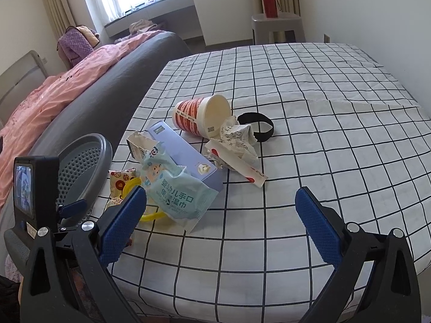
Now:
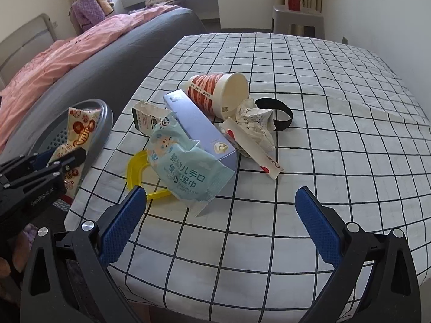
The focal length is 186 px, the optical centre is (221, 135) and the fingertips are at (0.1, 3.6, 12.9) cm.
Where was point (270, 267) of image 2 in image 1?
[265, 266]
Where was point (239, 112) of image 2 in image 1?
[222, 131]
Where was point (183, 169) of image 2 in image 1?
[173, 192]
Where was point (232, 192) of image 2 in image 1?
[224, 204]
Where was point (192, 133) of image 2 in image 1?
[178, 159]
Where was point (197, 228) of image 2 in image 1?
[196, 239]
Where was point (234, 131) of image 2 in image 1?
[217, 149]
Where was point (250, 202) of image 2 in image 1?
[241, 211]
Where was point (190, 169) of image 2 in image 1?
[180, 192]
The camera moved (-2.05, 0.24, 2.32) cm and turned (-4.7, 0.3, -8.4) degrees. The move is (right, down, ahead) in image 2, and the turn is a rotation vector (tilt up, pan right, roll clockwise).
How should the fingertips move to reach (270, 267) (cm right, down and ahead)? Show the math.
Match in image 1: (265, 266)
Lens distortion: too large to triangulate
Depth ≈ 13.6 cm
Right of the camera ≈ 4.6 cm
Down from the camera ≈ 12.2 cm
From the fingertips = (right, down, depth) - fingertips = (4.6, 12.2, 13.6) - (0.1, 3.6, 12.9) = (4.5, 8.6, 0.7) cm
Between the fingers? no
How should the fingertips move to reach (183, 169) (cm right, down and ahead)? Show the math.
Match in image 1: (173, 192)
Lens distortion: too large to triangulate
Depth ≈ 16.3 cm
Right of the camera = (x - centre x) * depth / focal length = (183 - 221) * 16.3 / 186 = -3.3 cm
Down from the camera = (y - centre y) * depth / focal length = (169 - 135) * 16.3 / 186 = 3.0 cm
From the fingertips = (right, down, depth) - fingertips = (-3.3, 3.0, 16.3) - (0.1, 3.6, 12.9) = (-3.4, -0.6, 3.4) cm
Between the fingers? no
